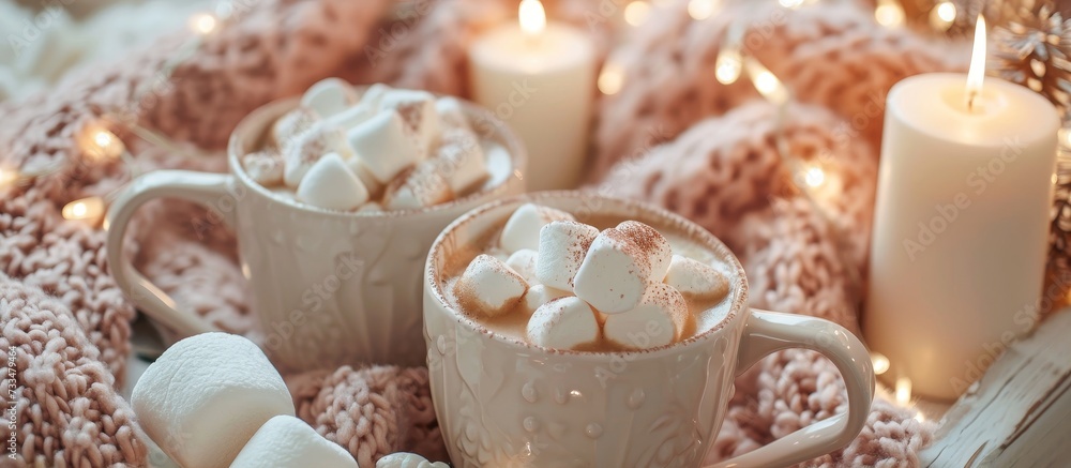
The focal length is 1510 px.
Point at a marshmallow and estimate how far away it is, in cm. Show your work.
Location: (613, 273)
Edges: (601, 311), (624, 235)
Span in pixels = sqrt((624 - 601)^2 + (311 - 235)^2) = 79 px
True span ≈ 2.1 cm
Distance = focal length * true span / span in pixels = 1510 * 2.1 / 79 = 40.1 cm
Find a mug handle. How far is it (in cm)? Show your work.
Location: (123, 215)
Edges: (151, 316), (172, 170)
Span in pixels = sqrt((172 - 151)^2 + (316 - 170)^2) = 148 px
True span ≈ 4.7 cm
Distance = focal length * true span / span in pixels = 1510 * 4.7 / 148 = 48.0 cm
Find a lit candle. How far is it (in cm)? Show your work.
Location: (960, 224)
Edges: (934, 397), (982, 21)
Span in pixels = sqrt((982 - 934)^2 + (397 - 21)^2) = 379 px
True span ≈ 11.8 cm
Distance = focal length * true span / span in pixels = 1510 * 11.8 / 379 = 47.0 cm
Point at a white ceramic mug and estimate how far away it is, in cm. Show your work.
Location: (313, 256)
Edges: (110, 256), (522, 192)
Span in pixels = sqrt((522 - 110)^2 + (256 - 192)^2) = 417 px
True span ≈ 13.2 cm
Distance = focal length * true span / span in pixels = 1510 * 13.2 / 417 = 47.8 cm
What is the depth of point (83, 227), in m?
0.507
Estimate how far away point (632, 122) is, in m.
0.595
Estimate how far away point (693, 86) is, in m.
0.583
